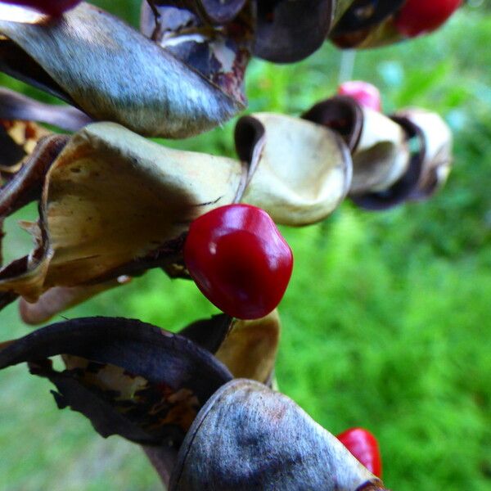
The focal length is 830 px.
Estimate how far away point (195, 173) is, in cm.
6.3
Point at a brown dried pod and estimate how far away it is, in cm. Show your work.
Position in the image: (293, 167)
Edges: (239, 119), (336, 206)
Apparent size = √((336 - 239)² + (206 - 119)²) = 130 px
True size ≈ 1.1 cm
Distance = focal length × true size / apparent size = 830 × 1.1 / 130 = 7.0 cm
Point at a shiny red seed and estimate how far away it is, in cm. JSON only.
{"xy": [239, 260], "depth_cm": 6.0}
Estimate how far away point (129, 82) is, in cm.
5.9
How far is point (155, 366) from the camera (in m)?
0.063
